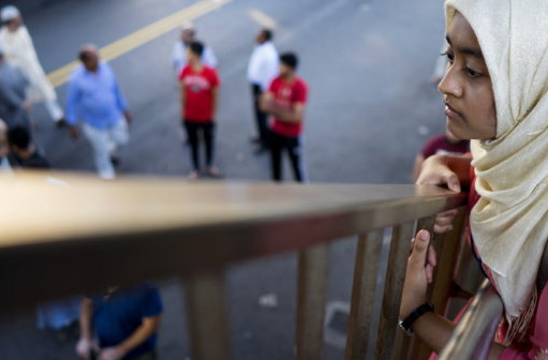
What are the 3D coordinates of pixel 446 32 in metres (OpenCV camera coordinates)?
(0.45, -0.38, 1.43)

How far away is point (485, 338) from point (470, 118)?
57 cm

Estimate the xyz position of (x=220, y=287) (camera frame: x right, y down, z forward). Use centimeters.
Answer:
(-4, 9, 47)

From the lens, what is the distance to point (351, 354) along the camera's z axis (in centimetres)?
114

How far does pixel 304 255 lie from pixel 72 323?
4.52m

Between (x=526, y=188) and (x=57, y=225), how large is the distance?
47.1 inches

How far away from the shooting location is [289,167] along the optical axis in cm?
714

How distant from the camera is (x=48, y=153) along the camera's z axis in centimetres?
755

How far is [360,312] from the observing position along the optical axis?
1093 mm

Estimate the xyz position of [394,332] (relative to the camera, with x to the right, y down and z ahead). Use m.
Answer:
(0.28, 0.35, 1.29)

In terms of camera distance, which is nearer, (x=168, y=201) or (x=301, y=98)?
(x=168, y=201)

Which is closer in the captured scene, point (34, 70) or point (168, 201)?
point (168, 201)

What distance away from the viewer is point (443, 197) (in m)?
1.31

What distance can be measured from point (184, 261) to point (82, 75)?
6026 millimetres

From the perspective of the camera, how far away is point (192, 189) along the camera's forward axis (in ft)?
1.44

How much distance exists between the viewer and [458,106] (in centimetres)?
138

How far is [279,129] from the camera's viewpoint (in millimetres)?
6080

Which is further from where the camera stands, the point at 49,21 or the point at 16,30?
the point at 49,21

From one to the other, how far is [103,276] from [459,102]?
3.93ft

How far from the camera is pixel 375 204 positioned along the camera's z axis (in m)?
0.77

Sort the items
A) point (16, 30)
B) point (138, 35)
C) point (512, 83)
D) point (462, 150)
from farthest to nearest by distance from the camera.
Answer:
1. point (138, 35)
2. point (16, 30)
3. point (462, 150)
4. point (512, 83)

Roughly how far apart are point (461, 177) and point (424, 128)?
6264 mm

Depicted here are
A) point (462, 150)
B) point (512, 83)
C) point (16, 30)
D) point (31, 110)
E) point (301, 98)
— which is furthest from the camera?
point (31, 110)
